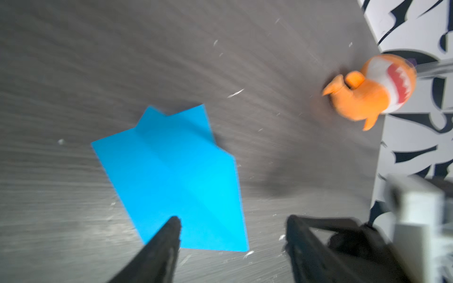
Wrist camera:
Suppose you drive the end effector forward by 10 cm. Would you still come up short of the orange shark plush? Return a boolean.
True
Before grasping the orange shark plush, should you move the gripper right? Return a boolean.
True
